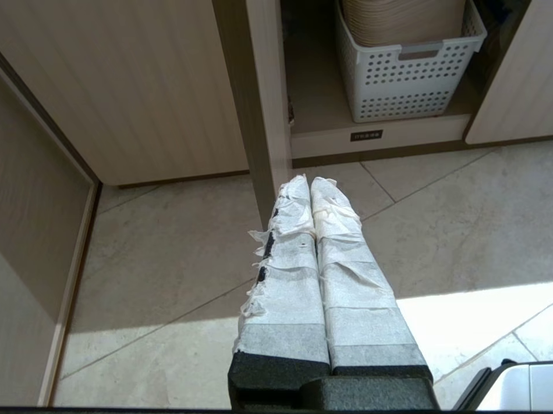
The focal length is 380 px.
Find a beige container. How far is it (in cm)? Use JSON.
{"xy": [386, 22], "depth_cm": 69.0}
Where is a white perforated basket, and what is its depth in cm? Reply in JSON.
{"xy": [400, 85], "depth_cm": 78.8}
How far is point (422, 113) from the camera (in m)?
0.873
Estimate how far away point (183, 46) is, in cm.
59.9
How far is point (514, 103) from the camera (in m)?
0.764
